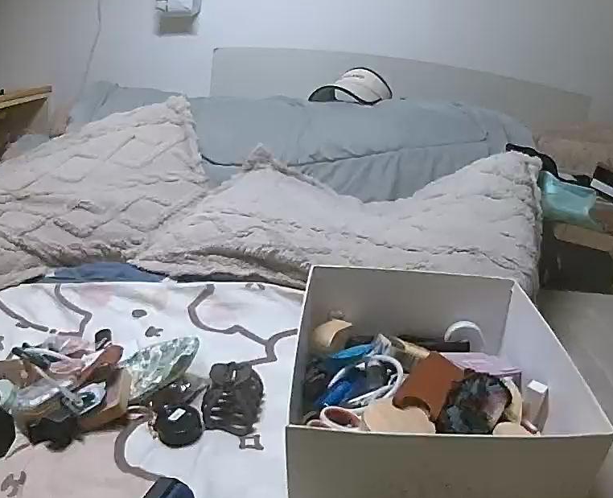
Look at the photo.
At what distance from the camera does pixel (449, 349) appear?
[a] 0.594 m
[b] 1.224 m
[a] 0.594 m
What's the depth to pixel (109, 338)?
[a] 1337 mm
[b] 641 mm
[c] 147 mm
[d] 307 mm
[b] 641 mm
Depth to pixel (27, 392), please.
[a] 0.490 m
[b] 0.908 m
[a] 0.490 m
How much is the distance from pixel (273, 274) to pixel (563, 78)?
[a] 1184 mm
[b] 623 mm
[a] 1184 mm
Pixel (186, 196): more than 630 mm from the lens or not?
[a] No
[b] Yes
[b] Yes
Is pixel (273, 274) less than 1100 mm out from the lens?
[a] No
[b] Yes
[b] Yes
